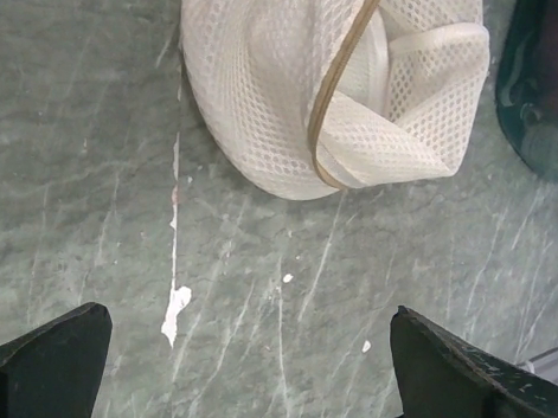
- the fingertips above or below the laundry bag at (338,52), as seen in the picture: below
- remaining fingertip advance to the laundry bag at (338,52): 11.8 centimeters
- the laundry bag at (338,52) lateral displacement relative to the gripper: right 3.4 centimeters
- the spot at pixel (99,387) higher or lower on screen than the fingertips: lower
